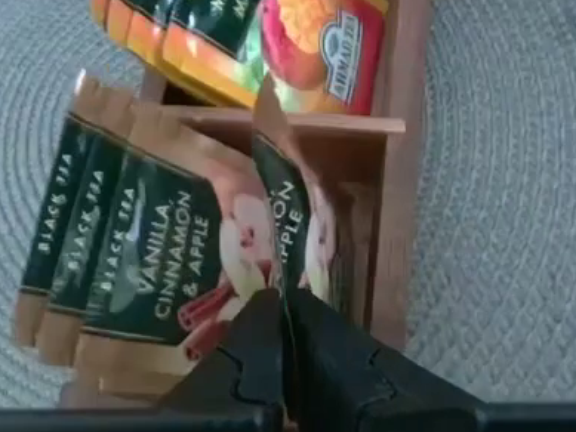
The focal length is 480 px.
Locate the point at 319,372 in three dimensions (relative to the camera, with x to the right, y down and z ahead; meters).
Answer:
(0.005, 0.024, 0.076)

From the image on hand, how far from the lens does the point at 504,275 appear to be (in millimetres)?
156

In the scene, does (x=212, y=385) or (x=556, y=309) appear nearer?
(x=212, y=385)

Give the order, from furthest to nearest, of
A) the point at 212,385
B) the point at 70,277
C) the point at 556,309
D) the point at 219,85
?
the point at 556,309
the point at 219,85
the point at 70,277
the point at 212,385

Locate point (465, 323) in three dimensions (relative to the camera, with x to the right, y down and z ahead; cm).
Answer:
(5.3, 3.3, 15.2)

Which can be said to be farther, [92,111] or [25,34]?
[25,34]

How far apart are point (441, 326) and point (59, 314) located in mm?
111

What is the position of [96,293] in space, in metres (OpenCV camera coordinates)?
(-0.041, 0.017, 0.099)

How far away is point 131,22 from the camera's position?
0.114 m

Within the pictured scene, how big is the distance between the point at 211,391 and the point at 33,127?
169 mm

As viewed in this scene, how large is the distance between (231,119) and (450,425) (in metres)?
0.098

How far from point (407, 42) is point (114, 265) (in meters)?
0.103

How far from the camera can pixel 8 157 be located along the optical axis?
0.604 ft

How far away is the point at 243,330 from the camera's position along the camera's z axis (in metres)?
0.081

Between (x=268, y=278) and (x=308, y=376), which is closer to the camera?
(x=308, y=376)

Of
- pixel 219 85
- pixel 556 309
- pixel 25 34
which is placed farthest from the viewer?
pixel 25 34

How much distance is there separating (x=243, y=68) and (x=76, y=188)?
5.5 centimetres

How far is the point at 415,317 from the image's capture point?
153 mm

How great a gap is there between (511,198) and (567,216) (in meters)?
0.017

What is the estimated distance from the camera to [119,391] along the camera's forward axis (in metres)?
0.101

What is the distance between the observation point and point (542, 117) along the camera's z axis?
17.0 cm

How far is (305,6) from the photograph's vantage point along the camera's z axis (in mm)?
143

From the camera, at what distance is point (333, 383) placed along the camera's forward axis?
69mm
